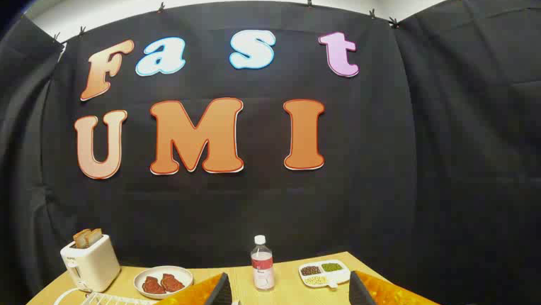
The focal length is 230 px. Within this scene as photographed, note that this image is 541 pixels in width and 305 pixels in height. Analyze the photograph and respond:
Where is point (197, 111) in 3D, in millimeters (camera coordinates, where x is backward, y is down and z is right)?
(-808, -178, -266)

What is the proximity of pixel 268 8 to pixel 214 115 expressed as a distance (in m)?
0.65

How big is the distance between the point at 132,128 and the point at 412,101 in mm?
1162

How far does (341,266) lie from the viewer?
0.61 meters

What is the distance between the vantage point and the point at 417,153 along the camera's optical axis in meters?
0.85

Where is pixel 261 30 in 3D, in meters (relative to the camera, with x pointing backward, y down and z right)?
(-0.866, -0.606, -0.047)

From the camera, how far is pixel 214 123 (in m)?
0.81

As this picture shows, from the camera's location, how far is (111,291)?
0.44m

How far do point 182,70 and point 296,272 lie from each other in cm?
93.5

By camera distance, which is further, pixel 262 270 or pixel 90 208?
pixel 90 208

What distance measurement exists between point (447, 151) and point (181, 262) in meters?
1.14

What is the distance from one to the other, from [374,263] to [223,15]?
4.639 feet

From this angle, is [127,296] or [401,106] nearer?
[127,296]

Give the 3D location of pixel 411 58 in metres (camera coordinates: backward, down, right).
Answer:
(-0.856, -0.533, 0.639)

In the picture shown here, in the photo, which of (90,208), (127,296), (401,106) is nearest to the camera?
(127,296)

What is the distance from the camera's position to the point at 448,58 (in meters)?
0.67

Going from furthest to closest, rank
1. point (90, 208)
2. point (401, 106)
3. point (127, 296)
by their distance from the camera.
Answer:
point (401, 106) > point (90, 208) > point (127, 296)

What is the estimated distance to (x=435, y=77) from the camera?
74.7 cm

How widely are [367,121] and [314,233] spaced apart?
55.8 centimetres

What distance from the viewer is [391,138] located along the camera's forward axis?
0.87m

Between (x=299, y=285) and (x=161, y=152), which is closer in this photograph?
(x=299, y=285)

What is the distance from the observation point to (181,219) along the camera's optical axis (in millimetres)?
765

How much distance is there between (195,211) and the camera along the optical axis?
77.5 centimetres
